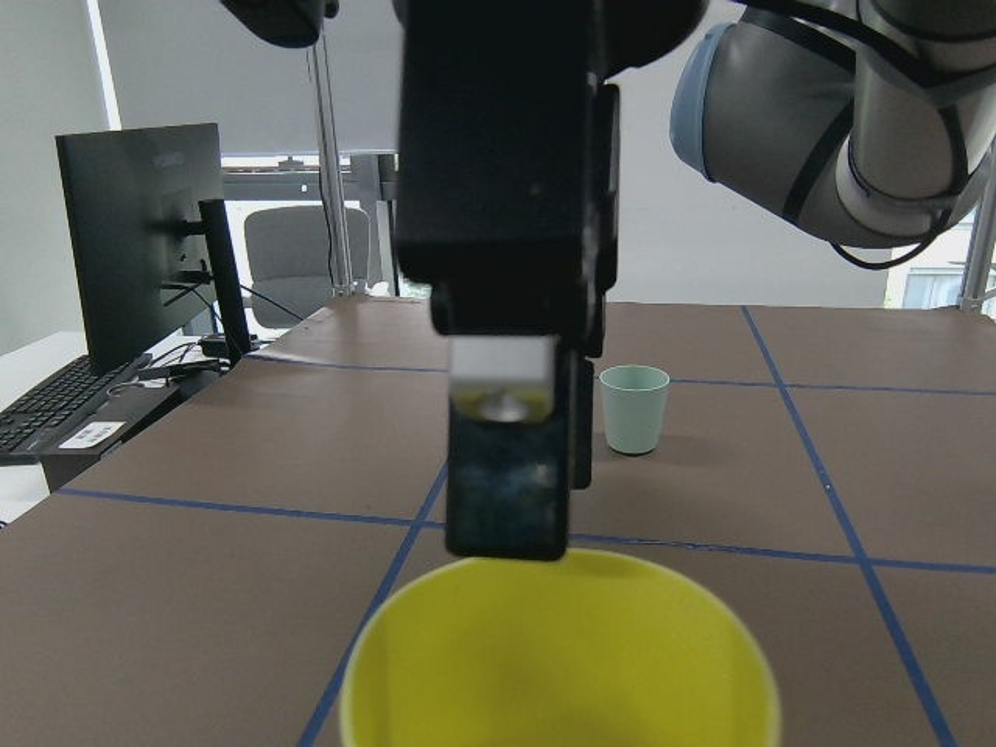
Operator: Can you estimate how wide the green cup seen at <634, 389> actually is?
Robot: 6.6 centimetres
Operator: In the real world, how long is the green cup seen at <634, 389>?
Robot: 10.5 centimetres
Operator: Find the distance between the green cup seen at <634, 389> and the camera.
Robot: 77.8 centimetres
